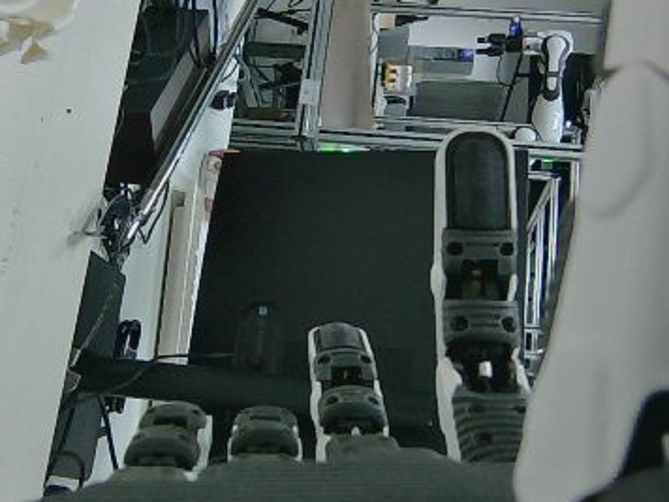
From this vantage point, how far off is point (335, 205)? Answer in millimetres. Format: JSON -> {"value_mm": 831}
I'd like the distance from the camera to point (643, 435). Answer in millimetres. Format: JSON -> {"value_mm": 74}
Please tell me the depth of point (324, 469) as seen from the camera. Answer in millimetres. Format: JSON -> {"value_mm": 97}
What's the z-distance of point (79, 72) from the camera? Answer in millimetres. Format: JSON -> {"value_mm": 569}
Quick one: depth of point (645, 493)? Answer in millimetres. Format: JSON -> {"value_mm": 72}
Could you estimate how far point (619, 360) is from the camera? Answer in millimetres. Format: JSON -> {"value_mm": 77}
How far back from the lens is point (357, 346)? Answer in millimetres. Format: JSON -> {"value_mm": 210}
